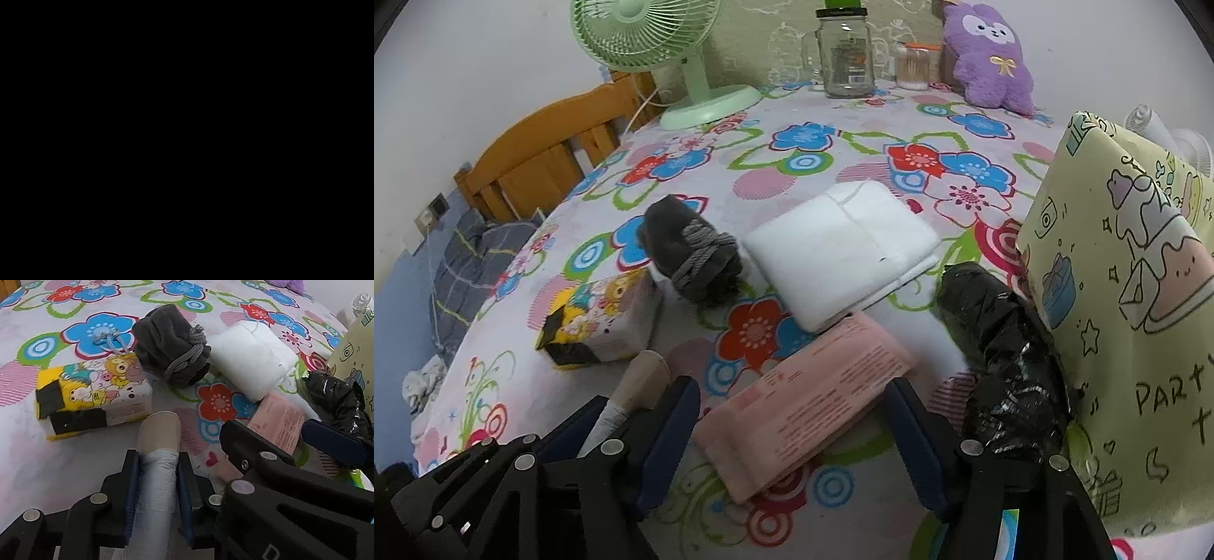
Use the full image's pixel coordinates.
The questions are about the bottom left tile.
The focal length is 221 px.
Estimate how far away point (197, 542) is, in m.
0.06
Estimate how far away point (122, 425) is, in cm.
14.7
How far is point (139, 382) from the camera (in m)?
0.14
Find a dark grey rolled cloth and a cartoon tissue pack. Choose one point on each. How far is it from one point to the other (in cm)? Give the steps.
Dark grey rolled cloth: at (170, 351), depth ≈ 14.7 cm
Cartoon tissue pack: at (95, 397), depth ≈ 13.0 cm
Offset across the image ≈ 5.6 cm
Depth offset = 14.7 − 13.0 = 1.7 cm
Straight-line distance = √(offset across the image² + depth offset²) = √(5.6² + 1.7²) = 5.9 cm
